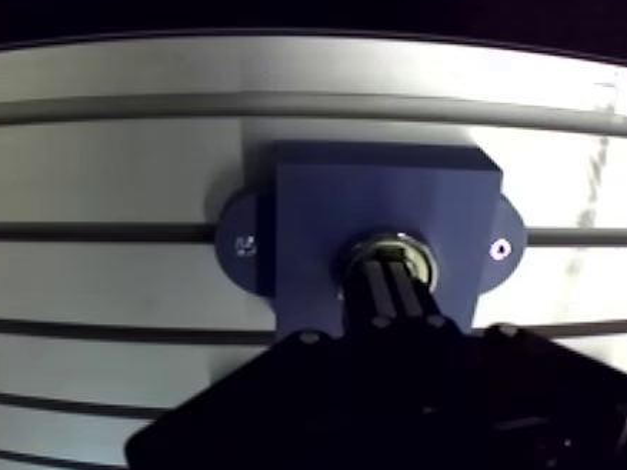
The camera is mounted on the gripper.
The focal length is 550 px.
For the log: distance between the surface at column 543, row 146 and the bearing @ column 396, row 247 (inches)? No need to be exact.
Somewhere around 3 in.

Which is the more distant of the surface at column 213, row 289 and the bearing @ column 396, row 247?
The surface at column 213, row 289 is the farther one.

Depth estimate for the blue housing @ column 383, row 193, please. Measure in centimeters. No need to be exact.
The depth is 18 cm.

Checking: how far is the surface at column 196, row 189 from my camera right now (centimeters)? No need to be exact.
20 cm.

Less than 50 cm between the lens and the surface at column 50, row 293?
Yes

